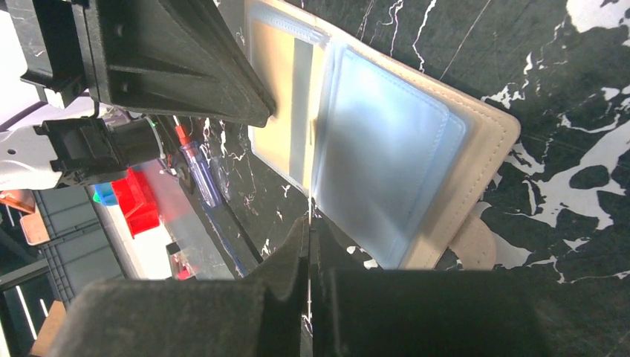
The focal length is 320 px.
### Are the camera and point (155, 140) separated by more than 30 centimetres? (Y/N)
Y

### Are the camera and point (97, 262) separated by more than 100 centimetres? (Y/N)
Y

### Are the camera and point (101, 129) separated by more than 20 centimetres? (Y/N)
Y

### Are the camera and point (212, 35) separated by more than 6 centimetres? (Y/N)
Y

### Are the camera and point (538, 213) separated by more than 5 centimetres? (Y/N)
Y

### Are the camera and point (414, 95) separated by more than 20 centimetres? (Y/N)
N

